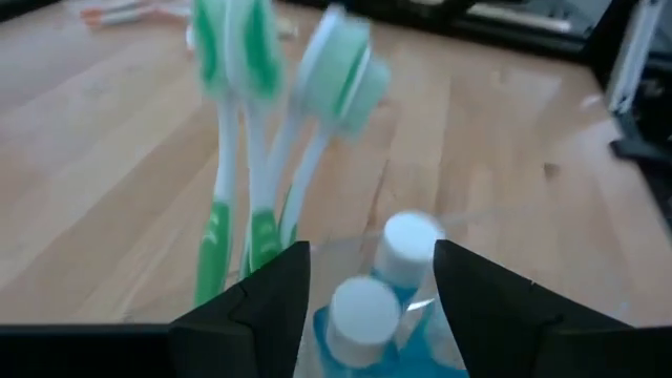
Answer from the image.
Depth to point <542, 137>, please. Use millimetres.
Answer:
357 millimetres.
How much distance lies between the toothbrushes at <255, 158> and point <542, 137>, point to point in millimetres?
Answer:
352 millimetres.
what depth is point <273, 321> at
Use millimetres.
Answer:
68 millimetres.
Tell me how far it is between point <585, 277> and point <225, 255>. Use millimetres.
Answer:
250 millimetres.
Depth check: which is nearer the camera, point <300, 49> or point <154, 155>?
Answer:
Point <154, 155>.
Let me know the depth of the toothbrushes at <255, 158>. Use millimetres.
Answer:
104 millimetres.
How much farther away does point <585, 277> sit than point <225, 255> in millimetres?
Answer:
121 millimetres.
